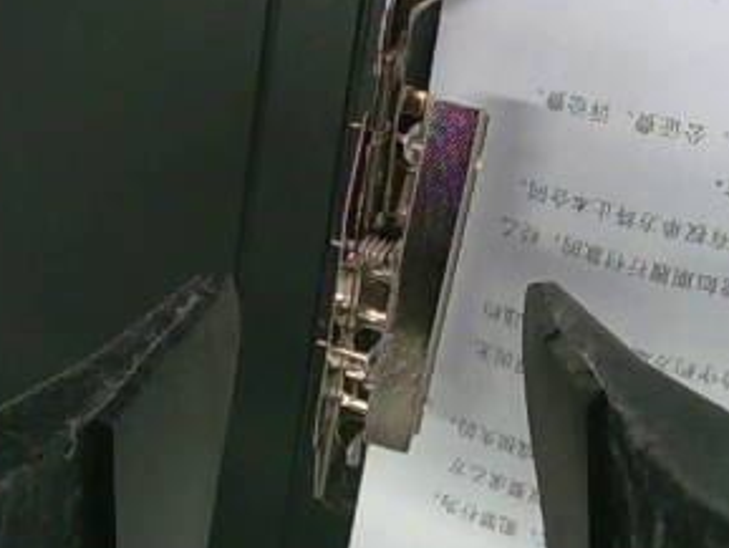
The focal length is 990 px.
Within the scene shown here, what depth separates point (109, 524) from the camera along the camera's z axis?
93mm

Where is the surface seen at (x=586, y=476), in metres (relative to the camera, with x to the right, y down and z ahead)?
(0.021, 0.019, 0.094)

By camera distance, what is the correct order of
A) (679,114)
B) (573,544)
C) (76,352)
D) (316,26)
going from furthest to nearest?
(76,352) > (316,26) > (679,114) > (573,544)

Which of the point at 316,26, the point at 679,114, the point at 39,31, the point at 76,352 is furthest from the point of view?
the point at 76,352

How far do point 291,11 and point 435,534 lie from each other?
0.377ft

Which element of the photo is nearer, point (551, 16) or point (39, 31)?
point (551, 16)

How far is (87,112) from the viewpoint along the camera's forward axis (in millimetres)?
223

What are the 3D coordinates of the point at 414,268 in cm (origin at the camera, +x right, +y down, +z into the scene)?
(0.9, -0.1, 17.7)

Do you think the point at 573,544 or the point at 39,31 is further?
the point at 39,31

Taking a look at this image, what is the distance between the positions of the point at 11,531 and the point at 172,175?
154 millimetres

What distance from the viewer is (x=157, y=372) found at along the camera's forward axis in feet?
0.36

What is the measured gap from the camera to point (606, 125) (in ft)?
0.58

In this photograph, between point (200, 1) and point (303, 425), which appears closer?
point (200, 1)

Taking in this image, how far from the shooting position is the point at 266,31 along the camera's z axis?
0.20 meters

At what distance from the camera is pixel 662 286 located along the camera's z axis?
0.598 feet

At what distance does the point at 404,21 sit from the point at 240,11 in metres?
0.04

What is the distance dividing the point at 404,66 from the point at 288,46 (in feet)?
0.09

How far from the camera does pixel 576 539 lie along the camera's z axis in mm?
101

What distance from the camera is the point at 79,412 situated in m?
0.10

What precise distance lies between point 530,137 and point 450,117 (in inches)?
0.95

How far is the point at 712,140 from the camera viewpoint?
0.561 feet

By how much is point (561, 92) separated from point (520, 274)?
3.7 centimetres

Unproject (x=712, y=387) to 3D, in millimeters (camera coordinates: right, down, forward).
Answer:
(66, 21, 186)
